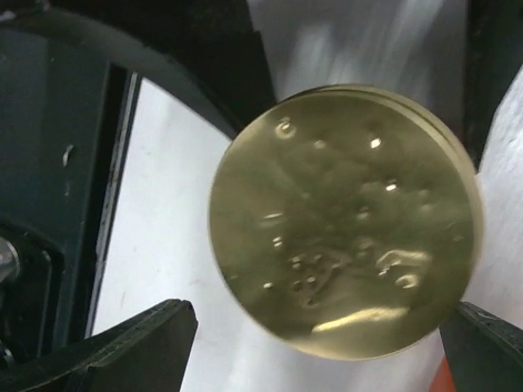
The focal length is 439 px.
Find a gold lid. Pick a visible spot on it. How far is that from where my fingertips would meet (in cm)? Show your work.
Where the fingertips would meet: at (307, 305), depth ≈ 14.9 cm
Gold lid: at (347, 222), depth ≈ 12.6 cm
Ahead = object depth − fingertip depth = 12.6 − 14.9 = -2.3 cm
Right of the fingertips ≈ 1.2 cm
Down from the fingertips ≈ -2.6 cm
Straight-line distance = √(ahead² + right² + down²) = √((-2.3)² + 1.2² + (-2.6)²) = 3.7 cm
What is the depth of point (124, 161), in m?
0.226
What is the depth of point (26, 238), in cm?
24.2
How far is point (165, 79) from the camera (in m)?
0.130
